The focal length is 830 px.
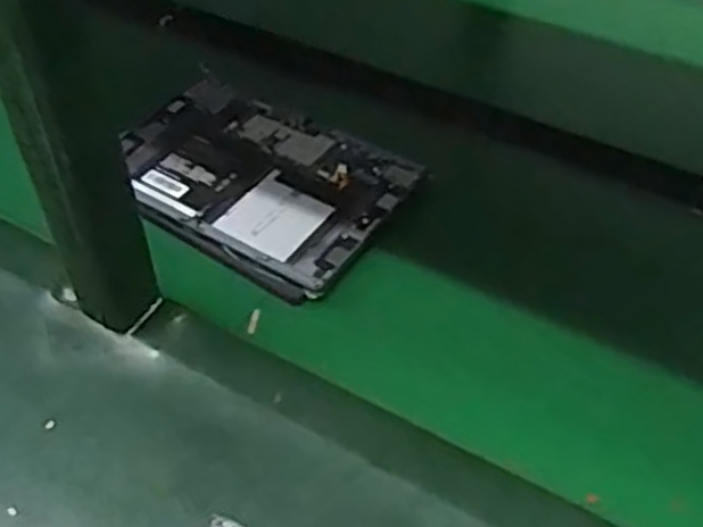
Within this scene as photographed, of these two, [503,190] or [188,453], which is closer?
[188,453]

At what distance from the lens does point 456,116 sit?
73.6cm

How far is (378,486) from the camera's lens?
1.659 ft

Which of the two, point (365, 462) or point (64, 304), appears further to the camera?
point (64, 304)

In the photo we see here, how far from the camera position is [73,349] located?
602mm

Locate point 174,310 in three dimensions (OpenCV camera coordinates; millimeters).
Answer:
(-129, 34, 604)

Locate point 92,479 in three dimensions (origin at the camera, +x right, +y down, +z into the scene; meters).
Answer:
(-0.165, 0.138, 0.527)

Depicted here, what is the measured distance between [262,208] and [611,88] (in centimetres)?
39.4

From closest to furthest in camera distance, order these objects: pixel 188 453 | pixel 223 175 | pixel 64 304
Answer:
1. pixel 188 453
2. pixel 64 304
3. pixel 223 175

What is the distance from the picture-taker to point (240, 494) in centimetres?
50.9

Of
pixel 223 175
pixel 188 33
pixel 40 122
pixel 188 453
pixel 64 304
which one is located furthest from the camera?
pixel 188 33

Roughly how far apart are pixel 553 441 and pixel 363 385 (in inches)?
5.14

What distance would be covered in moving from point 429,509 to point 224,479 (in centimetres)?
12.9

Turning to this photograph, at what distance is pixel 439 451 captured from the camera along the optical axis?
20.70 inches

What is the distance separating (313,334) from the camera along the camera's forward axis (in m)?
0.601

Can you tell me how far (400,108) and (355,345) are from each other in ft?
0.859

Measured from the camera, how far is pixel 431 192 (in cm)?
67.8

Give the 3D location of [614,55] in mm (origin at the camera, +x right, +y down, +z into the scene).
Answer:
(265, -210, 835)

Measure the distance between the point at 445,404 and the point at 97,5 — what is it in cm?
59.1

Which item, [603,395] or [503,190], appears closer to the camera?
[603,395]

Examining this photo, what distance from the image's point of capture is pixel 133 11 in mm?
894

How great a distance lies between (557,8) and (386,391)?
667 millimetres

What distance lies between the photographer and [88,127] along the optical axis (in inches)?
26.84
